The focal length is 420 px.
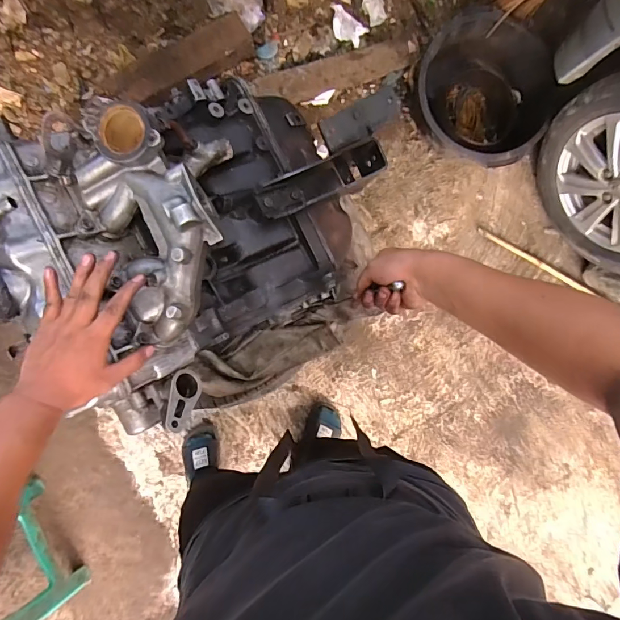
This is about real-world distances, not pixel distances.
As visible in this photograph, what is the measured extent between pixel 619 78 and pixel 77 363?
1.33 m

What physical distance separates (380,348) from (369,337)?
50 mm

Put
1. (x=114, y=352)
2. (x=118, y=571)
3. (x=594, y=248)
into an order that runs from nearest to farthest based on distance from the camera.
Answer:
(x=114, y=352)
(x=118, y=571)
(x=594, y=248)

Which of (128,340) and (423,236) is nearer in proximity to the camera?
(128,340)

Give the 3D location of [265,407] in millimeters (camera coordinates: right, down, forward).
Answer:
(-137, 301, 1290)

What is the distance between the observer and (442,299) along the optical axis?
0.46 meters

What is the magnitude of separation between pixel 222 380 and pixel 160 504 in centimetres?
72.0

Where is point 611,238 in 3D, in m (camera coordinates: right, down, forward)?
(0.888, -0.210, 1.236)

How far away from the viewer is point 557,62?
3.760 feet

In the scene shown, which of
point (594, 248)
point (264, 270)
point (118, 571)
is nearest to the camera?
point (264, 270)

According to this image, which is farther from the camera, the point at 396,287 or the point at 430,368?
the point at 430,368

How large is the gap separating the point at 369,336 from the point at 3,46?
4.421ft

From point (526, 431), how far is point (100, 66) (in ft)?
5.70

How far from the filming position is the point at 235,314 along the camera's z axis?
0.56 metres

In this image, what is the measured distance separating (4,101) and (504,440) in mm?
1830

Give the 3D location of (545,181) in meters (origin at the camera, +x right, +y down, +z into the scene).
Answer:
(0.760, -0.415, 1.357)

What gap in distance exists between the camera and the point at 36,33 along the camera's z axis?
119.4 centimetres

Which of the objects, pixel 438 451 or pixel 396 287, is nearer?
pixel 396 287

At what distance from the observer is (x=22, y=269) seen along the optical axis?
458 millimetres

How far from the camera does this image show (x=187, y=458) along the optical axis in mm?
1211

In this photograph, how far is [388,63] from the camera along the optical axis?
133.1 cm

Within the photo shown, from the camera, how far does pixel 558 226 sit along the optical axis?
138.6 centimetres

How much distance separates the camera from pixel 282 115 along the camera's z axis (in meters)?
0.66
